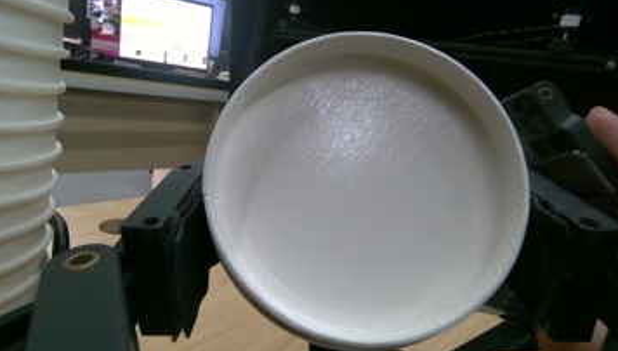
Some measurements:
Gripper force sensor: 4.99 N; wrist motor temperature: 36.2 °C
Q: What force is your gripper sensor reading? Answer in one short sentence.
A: My gripper force sensor reads 4.99 N.
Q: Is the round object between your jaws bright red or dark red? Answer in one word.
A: White
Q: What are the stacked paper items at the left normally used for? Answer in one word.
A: Drinking
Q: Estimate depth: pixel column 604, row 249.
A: 2.8 in
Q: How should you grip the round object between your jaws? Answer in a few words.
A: Gently, to avoid crushing it.
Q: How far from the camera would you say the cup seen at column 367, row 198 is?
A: 3.4 in
